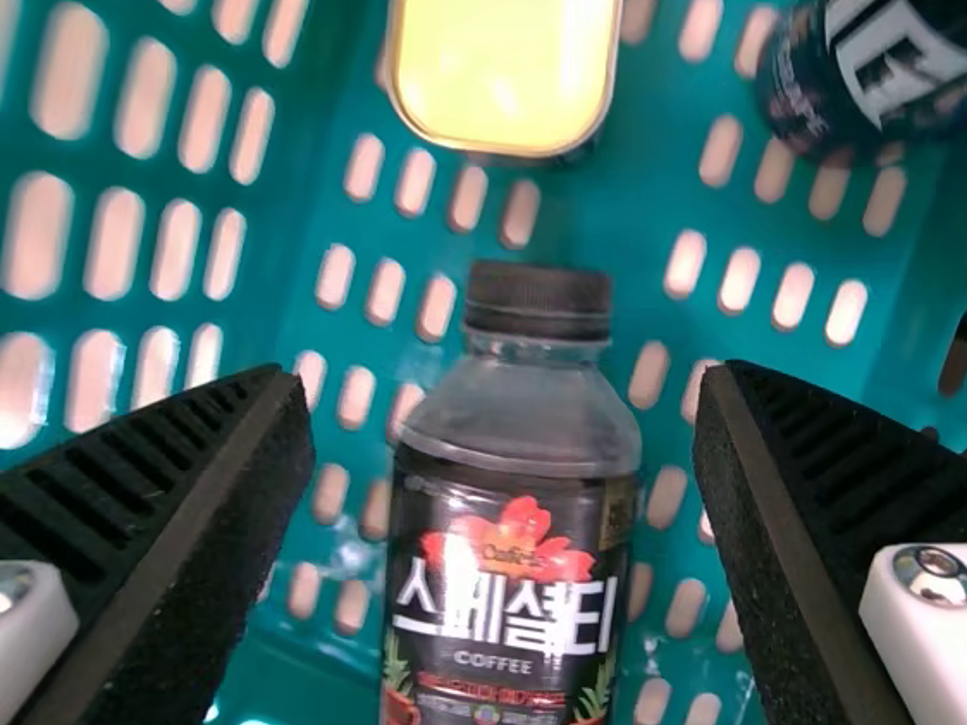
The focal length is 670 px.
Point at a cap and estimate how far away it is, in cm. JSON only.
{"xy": [513, 298], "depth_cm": 16.5}
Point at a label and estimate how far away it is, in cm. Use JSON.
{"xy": [510, 563], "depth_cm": 15.6}
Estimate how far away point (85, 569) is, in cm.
7.2
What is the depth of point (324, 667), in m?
0.234
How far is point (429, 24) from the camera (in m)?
0.165
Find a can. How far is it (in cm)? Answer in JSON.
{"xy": [503, 35], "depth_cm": 16.5}
